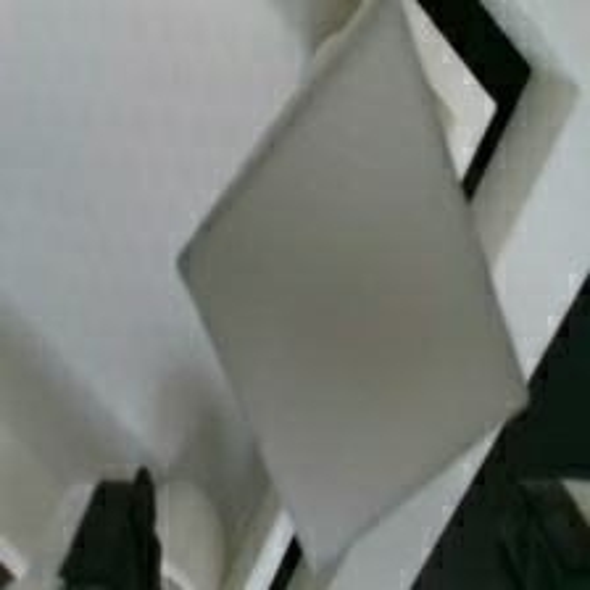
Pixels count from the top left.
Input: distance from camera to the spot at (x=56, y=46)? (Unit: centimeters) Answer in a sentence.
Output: It's about 13.9 cm away.
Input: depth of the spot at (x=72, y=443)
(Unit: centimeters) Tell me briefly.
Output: Estimated at 17.1 cm.
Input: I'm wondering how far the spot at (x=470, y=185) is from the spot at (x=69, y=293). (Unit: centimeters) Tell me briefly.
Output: Around 14.4 cm, point to point.
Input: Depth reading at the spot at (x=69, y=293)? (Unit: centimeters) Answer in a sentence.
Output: That's 15.7 cm.
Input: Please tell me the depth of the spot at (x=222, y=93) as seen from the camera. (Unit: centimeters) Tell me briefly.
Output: 13.5 cm, roughly.
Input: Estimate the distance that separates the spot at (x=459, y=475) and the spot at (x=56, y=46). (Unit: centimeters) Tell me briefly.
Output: roughly 15.0 cm
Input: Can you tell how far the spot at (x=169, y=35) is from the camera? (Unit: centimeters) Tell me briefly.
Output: 13.4 cm or so.
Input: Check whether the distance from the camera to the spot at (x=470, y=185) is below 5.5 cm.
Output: No.
